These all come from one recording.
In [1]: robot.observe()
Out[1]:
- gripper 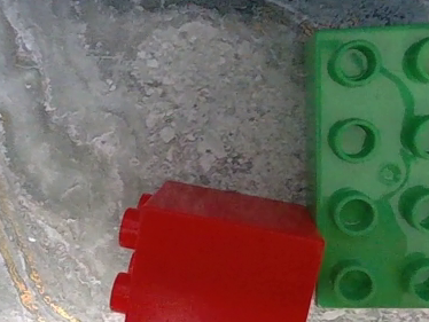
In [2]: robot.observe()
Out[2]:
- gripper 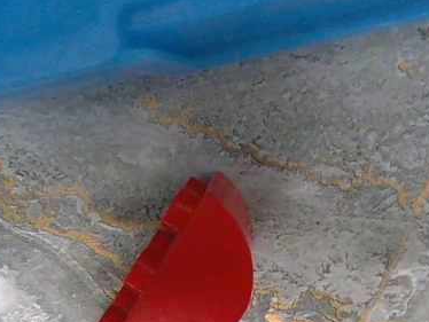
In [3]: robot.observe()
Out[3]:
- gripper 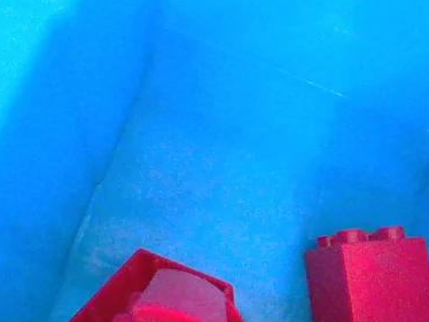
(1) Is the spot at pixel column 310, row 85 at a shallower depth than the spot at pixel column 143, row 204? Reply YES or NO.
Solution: NO.
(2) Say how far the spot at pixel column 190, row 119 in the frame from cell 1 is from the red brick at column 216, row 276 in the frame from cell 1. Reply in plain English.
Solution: In the real scene, the spot at pixel column 190, row 119 in the frame from cell 1 and the red brick at column 216, row 276 in the frame from cell 1 are separated by 1.8in, point to point.
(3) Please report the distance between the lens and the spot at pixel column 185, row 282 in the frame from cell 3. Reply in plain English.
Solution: The camera is separated from the spot at pixel column 185, row 282 in the frame from cell 3 by 3.3in.
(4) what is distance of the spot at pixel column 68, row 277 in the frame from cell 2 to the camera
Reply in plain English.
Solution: The picture puts the spot at pixel column 68, row 277 in the frame from cell 2 at a depth of 4.8in.
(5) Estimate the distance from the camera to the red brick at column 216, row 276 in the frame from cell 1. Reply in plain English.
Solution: Looking through the camera, the red brick at column 216, row 276 in the frame from cell 1 is about 3.7in away.
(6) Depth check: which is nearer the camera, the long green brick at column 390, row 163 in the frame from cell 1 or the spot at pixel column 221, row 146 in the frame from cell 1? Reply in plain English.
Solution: For the long green brick at column 390, row 163 in the frame from cell 1 versus the spot at pixel column 221, row 146 in the frame from cell 1, closer to the camera is the long green brick at column 390, row 163 in the frame from cell 1.
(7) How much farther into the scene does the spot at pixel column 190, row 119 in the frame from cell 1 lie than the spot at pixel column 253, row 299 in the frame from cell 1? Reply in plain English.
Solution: Relative to the camera, the spot at pixel column 190, row 119 in the frame from cell 1 is deeper than the spot at pixel column 253, row 299 in the frame from cell 1 by 1.1in.
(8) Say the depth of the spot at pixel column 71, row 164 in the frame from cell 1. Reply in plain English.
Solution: The spot at pixel column 71, row 164 in the frame from cell 1 lies at roughly 4.9in from the camera.
